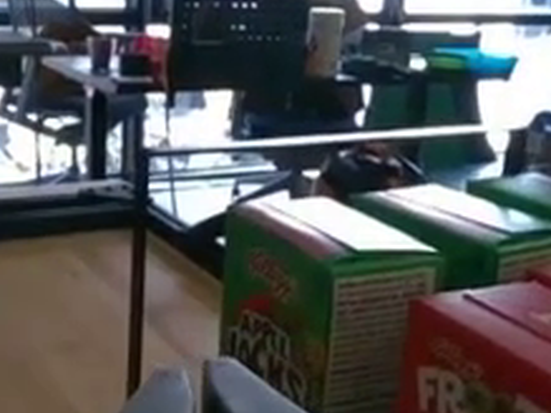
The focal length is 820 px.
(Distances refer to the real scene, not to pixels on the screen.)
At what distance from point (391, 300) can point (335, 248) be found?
25 millimetres

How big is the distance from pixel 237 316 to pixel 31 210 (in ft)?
1.827

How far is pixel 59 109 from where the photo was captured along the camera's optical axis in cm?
319.0

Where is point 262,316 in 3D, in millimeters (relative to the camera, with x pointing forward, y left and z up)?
(292, 5, -39)

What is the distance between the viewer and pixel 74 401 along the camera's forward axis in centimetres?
47.8

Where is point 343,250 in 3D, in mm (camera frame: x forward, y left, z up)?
(271, -20, -14)

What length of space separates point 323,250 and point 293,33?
250.5cm

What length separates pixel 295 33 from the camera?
2.713 m

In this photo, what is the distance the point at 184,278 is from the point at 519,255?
1.437ft

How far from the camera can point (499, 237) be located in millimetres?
289

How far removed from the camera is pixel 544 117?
5098 mm

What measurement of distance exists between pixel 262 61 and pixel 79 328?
7.144 ft

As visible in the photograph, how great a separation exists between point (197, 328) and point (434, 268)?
0.341 m

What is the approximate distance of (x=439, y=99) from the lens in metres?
3.755

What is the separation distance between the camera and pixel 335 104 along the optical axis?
139.64 inches

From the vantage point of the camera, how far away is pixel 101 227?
0.809 meters

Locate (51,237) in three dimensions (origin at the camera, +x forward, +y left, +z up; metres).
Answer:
(0.769, 0.217, -0.030)

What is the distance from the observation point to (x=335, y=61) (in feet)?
9.259
